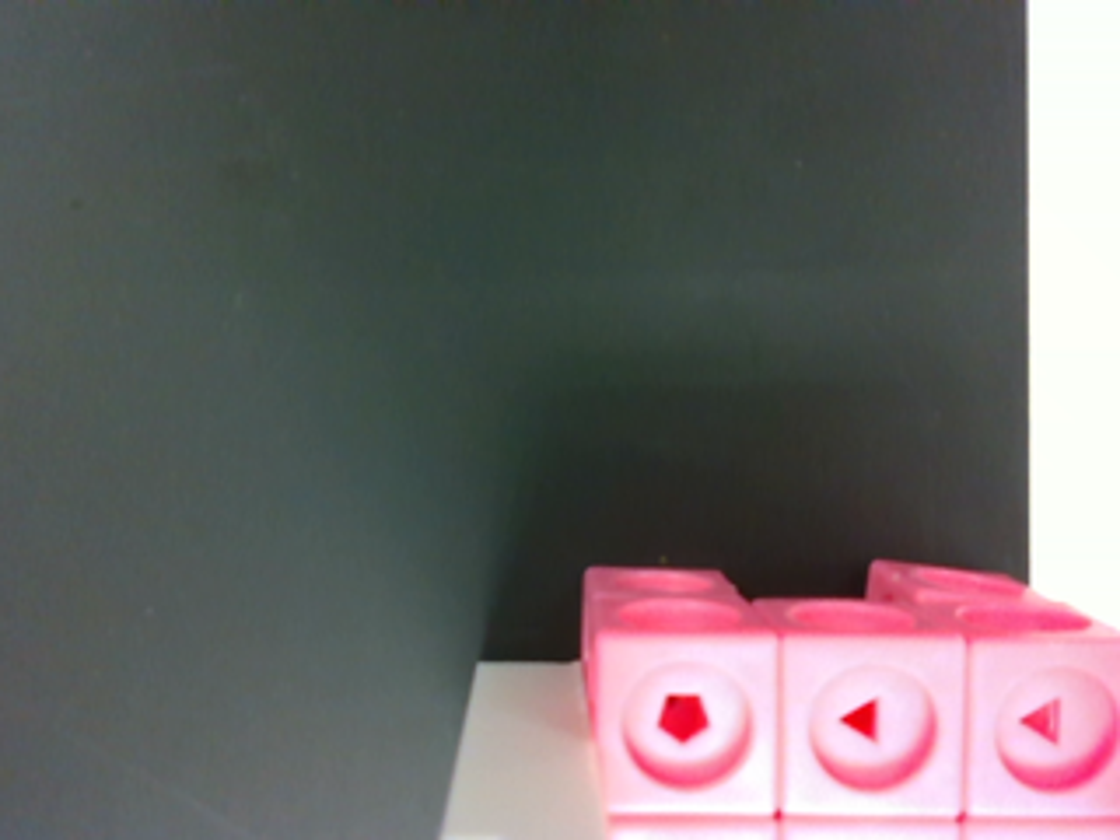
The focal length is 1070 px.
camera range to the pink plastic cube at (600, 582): 138 millimetres
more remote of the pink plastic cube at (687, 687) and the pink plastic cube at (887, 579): the pink plastic cube at (887, 579)
